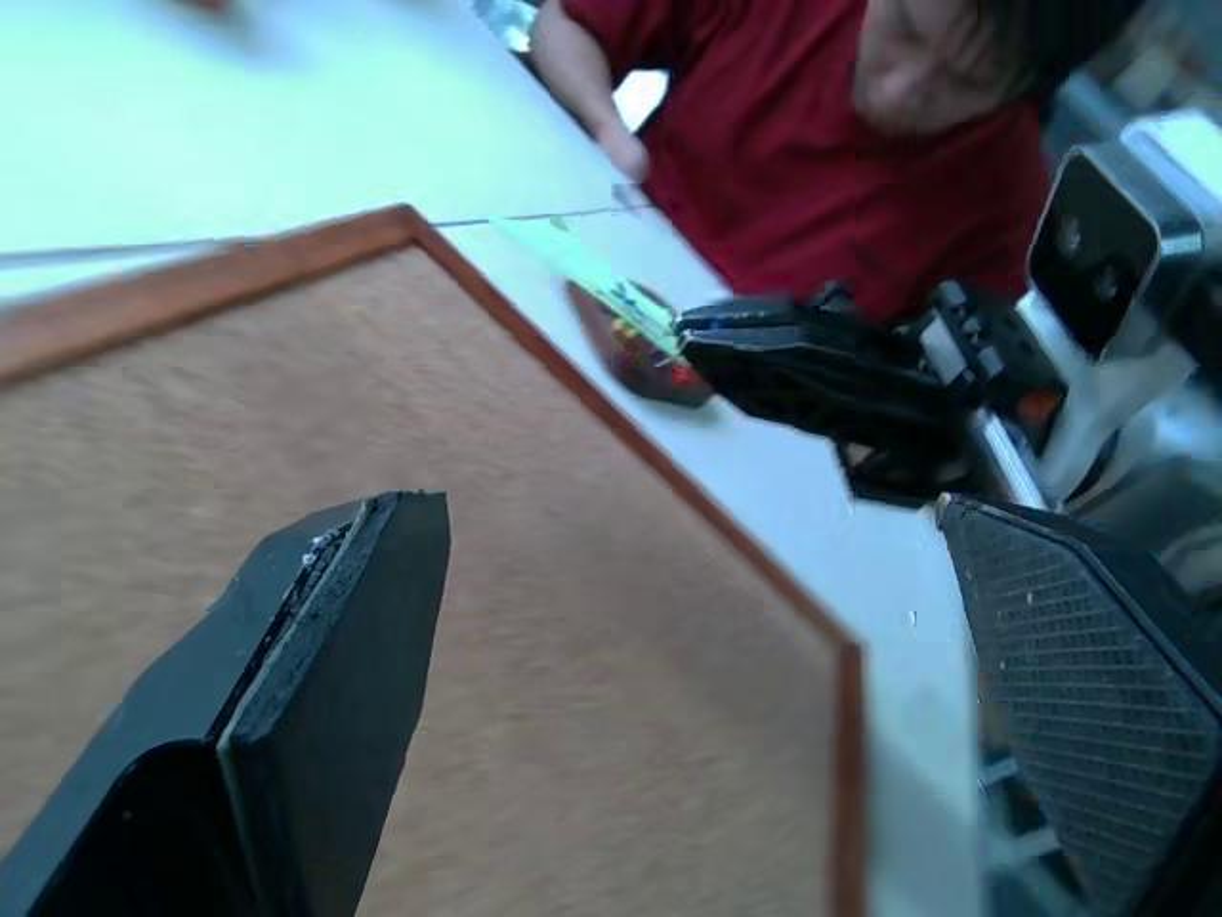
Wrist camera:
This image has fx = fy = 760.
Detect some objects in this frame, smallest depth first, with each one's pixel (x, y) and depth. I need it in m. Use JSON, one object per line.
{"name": "brown cork board", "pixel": [631, 707], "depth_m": 0.233}
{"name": "brown bowl", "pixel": [629, 356], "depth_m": 0.379}

